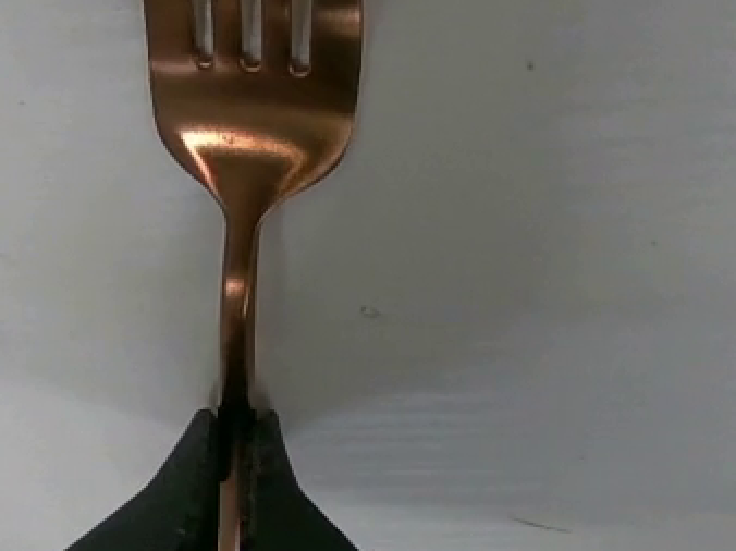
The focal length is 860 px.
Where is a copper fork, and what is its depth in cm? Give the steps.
Location: (258, 127)
Edge pixels: (155, 115), (355, 99)
Apparent size = √((355 − 155)² + (115 − 99)²) = 201 px
Real size ≈ 2.5 cm
Depth = focal length × real size ÷ apparent size = 860 × 2.5 ÷ 201 = 10.7 cm
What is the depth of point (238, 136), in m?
0.109
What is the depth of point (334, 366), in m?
0.138
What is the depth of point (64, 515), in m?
0.178
